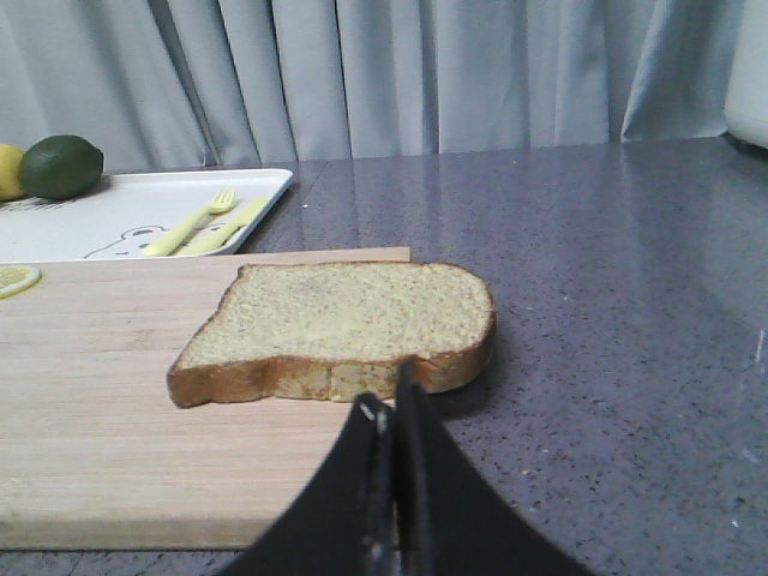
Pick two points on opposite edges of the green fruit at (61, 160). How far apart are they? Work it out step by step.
Physical span: about 6.7 cm
Endpoints: (61, 136), (61, 199)
Apparent span = 199 - 136 = 63 px
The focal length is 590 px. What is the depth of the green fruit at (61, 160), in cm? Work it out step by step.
Depth = focal length * physical span / apparent span = 590 * 6.7 / 63 = 62.7 cm
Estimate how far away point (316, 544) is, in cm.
6.7
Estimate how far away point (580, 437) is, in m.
0.246
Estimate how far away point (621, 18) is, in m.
0.675
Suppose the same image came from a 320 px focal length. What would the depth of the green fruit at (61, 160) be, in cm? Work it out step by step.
Depth = focal length * physical span / apparent span = 320 * 6.7 / 63 = 34.0 cm
